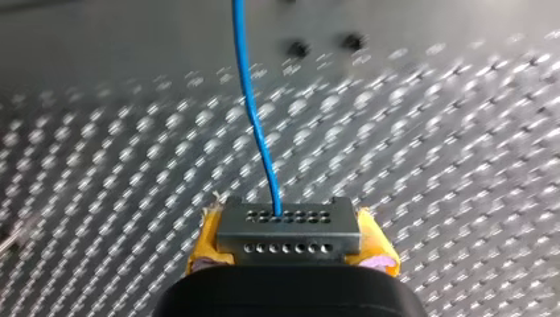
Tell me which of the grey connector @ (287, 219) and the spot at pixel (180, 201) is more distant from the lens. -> spot at pixel (180, 201)
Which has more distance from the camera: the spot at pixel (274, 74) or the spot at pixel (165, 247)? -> spot at pixel (165, 247)
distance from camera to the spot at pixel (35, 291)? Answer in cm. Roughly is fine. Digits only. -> 35
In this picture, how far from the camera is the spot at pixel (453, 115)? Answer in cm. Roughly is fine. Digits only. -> 24
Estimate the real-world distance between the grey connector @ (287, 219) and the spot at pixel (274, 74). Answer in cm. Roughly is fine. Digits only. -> 14
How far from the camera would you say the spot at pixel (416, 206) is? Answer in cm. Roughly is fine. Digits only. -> 27
